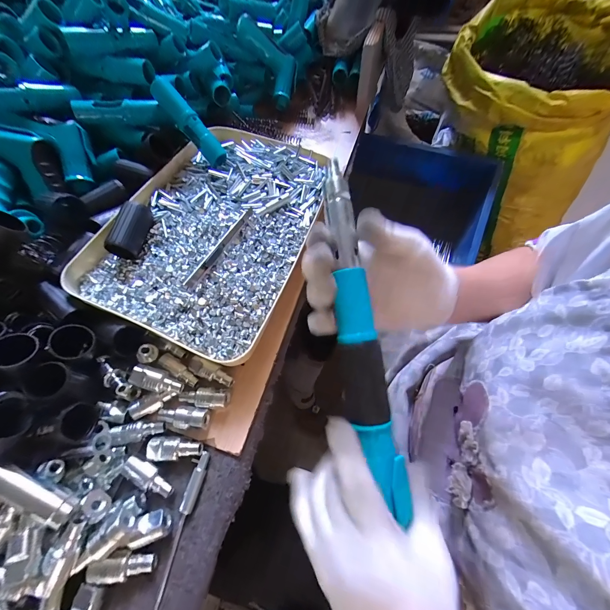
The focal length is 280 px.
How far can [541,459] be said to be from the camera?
0.19 metres

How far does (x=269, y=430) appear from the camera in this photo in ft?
2.80

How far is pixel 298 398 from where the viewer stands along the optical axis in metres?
0.81

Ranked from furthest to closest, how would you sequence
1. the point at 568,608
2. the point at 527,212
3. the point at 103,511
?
1. the point at 527,212
2. the point at 103,511
3. the point at 568,608

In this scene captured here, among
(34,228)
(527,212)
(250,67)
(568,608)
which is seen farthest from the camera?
(527,212)

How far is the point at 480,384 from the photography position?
241 mm

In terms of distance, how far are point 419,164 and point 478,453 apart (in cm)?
66.4

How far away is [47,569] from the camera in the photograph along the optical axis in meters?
0.21

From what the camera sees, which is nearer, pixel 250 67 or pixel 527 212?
pixel 250 67

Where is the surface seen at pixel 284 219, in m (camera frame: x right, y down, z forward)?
(-0.027, -0.111, 0.356)

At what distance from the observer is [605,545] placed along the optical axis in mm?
149

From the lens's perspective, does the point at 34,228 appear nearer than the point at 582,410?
No

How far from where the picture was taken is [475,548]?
21.3cm

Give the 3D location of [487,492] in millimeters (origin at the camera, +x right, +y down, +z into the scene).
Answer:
(138, 142, 208)

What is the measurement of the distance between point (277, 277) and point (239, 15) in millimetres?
526

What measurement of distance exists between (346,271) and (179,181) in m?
0.32

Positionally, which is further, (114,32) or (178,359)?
(114,32)

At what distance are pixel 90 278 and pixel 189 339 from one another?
150mm

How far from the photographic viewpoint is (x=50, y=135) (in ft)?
1.16

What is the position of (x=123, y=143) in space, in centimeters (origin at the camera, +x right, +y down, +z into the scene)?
(-26.7, -23.8, 40.5)

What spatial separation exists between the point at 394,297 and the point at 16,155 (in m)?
0.47

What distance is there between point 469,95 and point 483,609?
792mm

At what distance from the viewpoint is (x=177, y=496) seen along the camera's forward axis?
267 mm
